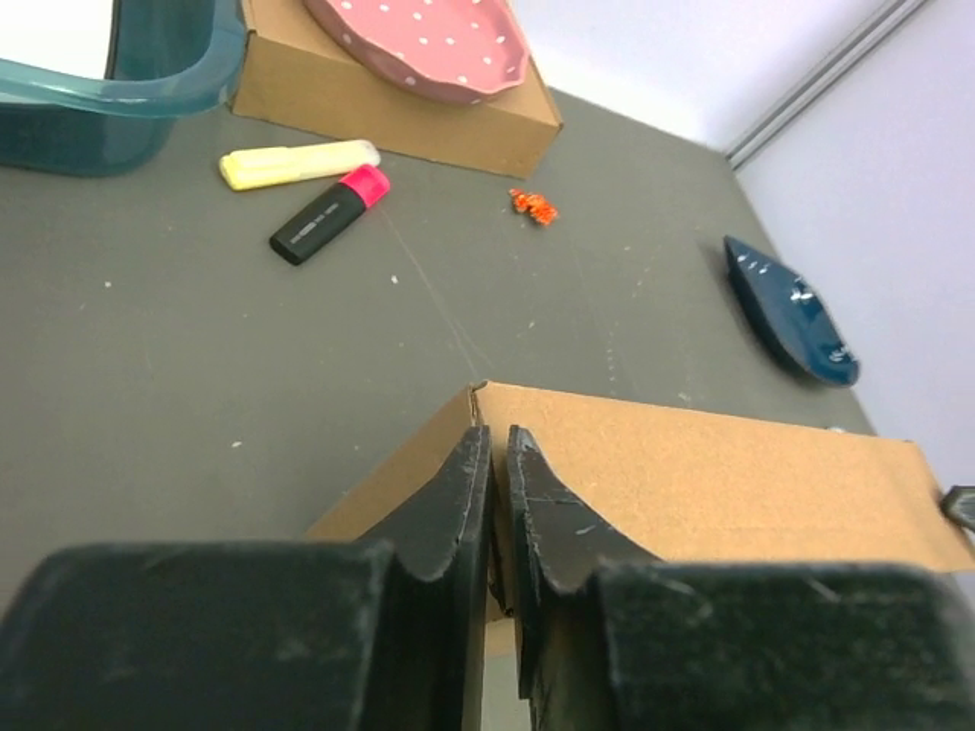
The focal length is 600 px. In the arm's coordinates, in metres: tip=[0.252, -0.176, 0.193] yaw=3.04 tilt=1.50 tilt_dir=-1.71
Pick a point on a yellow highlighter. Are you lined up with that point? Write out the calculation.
Yellow highlighter: at (268, 166)
Going straight down, the gripper lands at: (296, 599)
Gap right in the picture ~ -0.075 m
Gap up in the picture ~ 0.251 m
Picture right, in the arm's axes = (cos(yaw), sin(yaw)) = (cos(3.04), sin(3.04)) = (-0.995, 0.101)
Picture up, in the arm's axes = (-sin(yaw), cos(yaw)) = (-0.101, -0.995)
Move = gap right * picture right + gap up * picture up = -0.075 * (-0.995, 0.101) + 0.251 * (-0.101, -0.995) = (0.049, -0.257) m
New position = tip + move = (0.252, -0.176) + (0.049, -0.257) = (0.301, -0.433) m
Distance to move = sqrt(0.049**2 + (-0.257)**2) = 0.262 m
Lined up (within 0.02 m)? 0.262 >= 0.02, so no
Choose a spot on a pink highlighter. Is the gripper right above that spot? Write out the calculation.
Pink highlighter: at (329, 213)
Going straight down, the gripper lands at: (296, 599)
Gap right in the picture ~ -0.031 m, after correcting for the viewing angle (in raw pixels, the point is right of the landing spot)
Gap up in the picture ~ 0.233 m
Picture right, in the arm's axes = (cos(yaw), sin(yaw)) = (cos(3.04), sin(3.04)) = (-0.995, 0.101)
Picture up, in the arm's axes = (-sin(yaw), cos(yaw)) = (-0.101, -0.995)
Move = gap right * picture right + gap up * picture up = -0.031 * (-0.995, 0.101) + 0.233 * (-0.101, -0.995) = (0.007, -0.235) m
New position = tip + move = (0.252, -0.176) + (0.007, -0.235) = (0.259, -0.411) m
Distance to move = sqrt(0.007**2 + (-0.235)**2) = 0.235 m
Lined up (within 0.02 m)? 0.235 >= 0.02, so no
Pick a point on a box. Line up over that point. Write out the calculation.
Box: at (302, 82)
Going straight down, the gripper lands at: (296, 599)
Gap right in the picture ~ -0.073 m
Gap up in the picture ~ 0.314 m
Picture right, in the arm's axes = (cos(yaw), sin(yaw)) = (cos(3.04), sin(3.04)) = (-0.995, 0.101)
Picture up, in the arm's axes = (-sin(yaw), cos(yaw)) = (-0.101, -0.995)
Move = gap right * picture right + gap up * picture up = -0.073 * (-0.995, 0.101) + 0.314 * (-0.101, -0.995) = (0.041, -0.320) m
New position = tip + move = (0.252, -0.176) + (0.041, -0.320) = (0.293, -0.496) m
Distance to move = sqrt(0.041**2 + (-0.320)**2) = 0.323 m
Lined up to begin with (within 0.02 m)? 0.323 >= 0.02, so no
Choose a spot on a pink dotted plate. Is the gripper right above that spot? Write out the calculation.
Pink dotted plate: at (459, 52)
Going straight down, the gripper lands at: (296, 599)
Gap right in the picture ~ 0.023 m
Gap up in the picture ~ 0.394 m
Picture right, in the arm's axes = (cos(yaw), sin(yaw)) = (cos(3.04), sin(3.04)) = (-0.995, 0.101)
Picture up, in the arm's axes = (-sin(yaw), cos(yaw)) = (-0.101, -0.995)
Move = gap right * picture right + gap up * picture up = 0.023 * (-0.995, 0.101) + 0.394 * (-0.101, -0.995) = (-0.063, -0.390) m
New position = tip + move = (0.252, -0.176) + (-0.063, -0.390) = (0.189, -0.566) m
Distance to move = sqrt((-0.063)**2 + (-0.390)**2) = 0.395 m
Lined up (within 0.02 m)? 0.395 >= 0.02, so no
